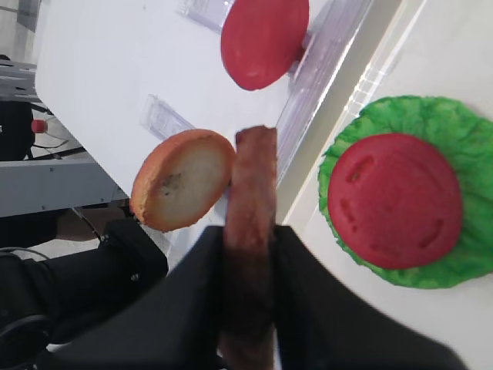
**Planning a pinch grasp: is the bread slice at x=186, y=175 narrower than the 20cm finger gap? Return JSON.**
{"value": true}

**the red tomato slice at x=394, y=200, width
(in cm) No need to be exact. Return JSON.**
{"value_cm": 8}

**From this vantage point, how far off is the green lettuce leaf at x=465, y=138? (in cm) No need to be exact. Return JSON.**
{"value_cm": 22}

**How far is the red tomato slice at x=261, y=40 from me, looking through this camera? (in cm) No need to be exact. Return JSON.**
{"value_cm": 25}

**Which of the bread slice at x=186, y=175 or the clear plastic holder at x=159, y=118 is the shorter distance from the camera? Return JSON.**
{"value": "bread slice"}

